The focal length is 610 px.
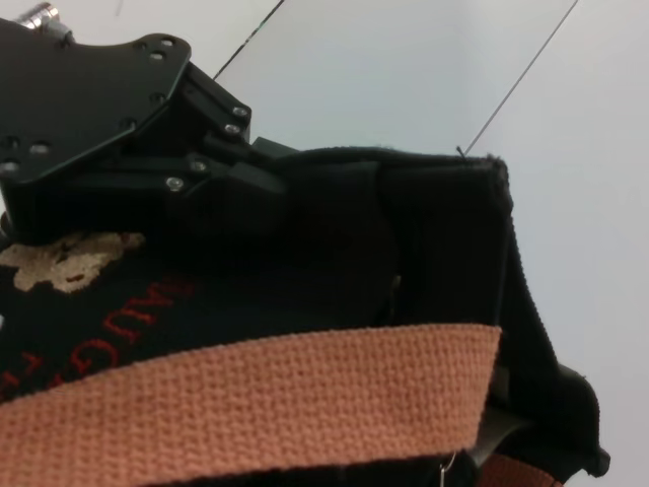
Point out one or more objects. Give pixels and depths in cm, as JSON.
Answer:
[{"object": "strap", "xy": [255, 397], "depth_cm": 10.4}]

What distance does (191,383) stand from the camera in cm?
10.4

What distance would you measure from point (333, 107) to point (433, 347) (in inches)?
23.47

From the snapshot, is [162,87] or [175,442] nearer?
[175,442]

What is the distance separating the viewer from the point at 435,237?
0.14 metres

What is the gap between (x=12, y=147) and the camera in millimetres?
165

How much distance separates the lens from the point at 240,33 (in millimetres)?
799

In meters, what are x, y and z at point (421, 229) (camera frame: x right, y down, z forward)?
(0.022, -0.004, 0.147)

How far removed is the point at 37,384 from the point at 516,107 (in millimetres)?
561

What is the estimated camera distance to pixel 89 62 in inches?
7.68

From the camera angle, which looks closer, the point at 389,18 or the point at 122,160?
the point at 122,160

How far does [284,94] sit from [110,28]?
20.2cm

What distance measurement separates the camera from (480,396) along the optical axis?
126mm

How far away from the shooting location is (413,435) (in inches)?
4.39

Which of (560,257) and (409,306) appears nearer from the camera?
(409,306)

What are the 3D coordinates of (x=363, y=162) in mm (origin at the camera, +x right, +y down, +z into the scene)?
(8, -21, 156)

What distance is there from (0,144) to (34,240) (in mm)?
29

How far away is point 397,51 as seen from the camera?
2.292ft
